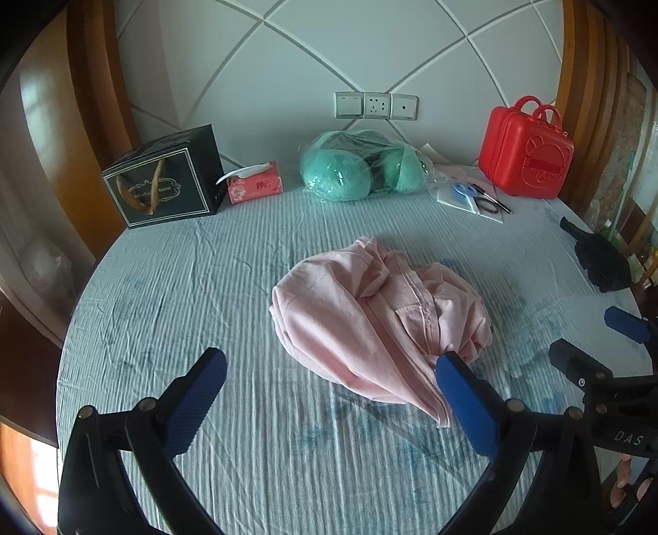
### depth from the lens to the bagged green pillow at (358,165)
~44.4 cm

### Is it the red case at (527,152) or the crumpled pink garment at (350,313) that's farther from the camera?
The red case

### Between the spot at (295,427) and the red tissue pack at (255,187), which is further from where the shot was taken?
The red tissue pack at (255,187)

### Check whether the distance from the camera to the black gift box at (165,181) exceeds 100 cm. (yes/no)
No

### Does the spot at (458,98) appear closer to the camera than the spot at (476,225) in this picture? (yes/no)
No

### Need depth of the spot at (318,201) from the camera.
~50.9 cm

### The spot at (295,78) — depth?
~53.8 cm

